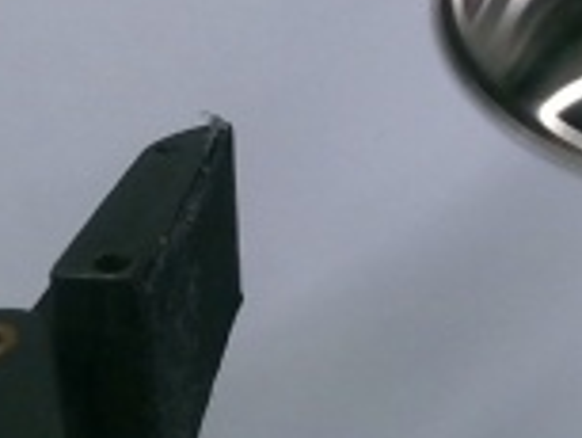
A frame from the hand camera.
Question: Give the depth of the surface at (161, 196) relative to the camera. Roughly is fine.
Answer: Roughly 3 inches.

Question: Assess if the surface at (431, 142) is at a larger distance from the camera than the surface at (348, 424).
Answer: Yes

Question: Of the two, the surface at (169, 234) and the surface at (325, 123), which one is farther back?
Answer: That would be the surface at (325, 123).

